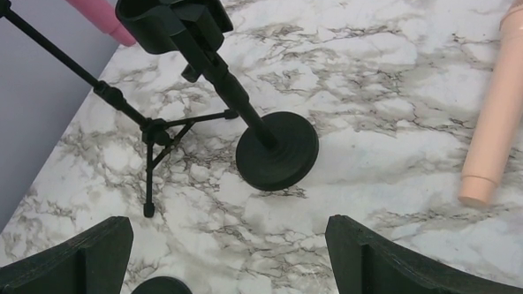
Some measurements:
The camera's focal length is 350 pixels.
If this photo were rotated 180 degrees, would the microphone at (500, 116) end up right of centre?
No
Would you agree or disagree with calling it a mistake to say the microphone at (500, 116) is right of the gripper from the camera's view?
Disagree
